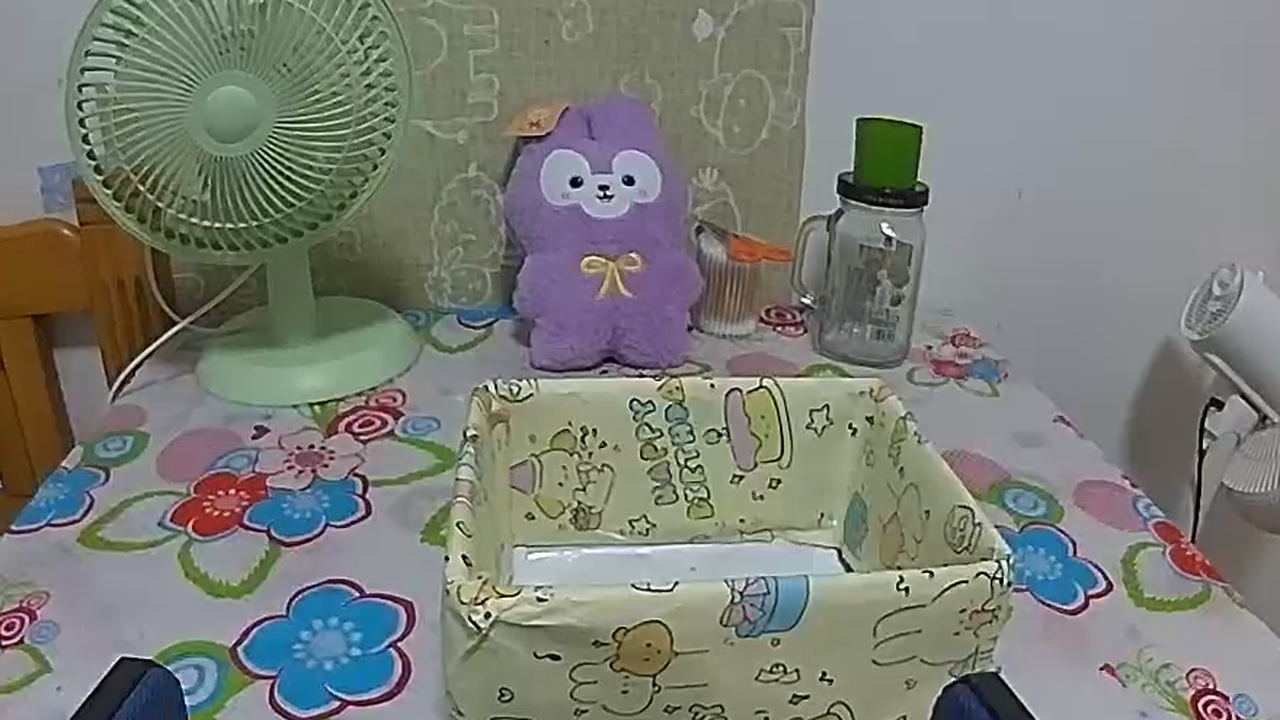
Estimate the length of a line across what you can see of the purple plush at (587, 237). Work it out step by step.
True size: about 13.3 cm
Edge pixels: (515, 245), (690, 227)
Size in the image = sqrt((690 - 515)^2 + (245 - 227)^2) = 176 px
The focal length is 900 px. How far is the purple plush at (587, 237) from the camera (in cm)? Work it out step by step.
Depth = focal length * true size / size in the image = 900 * 13.3 / 176 = 68.0 cm
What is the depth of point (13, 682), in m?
0.348
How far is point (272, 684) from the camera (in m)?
0.366
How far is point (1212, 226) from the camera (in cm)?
77.4
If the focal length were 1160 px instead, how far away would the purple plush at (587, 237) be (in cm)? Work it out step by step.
Depth = focal length * true size / size in the image = 1160 * 13.3 / 176 = 87.7 cm
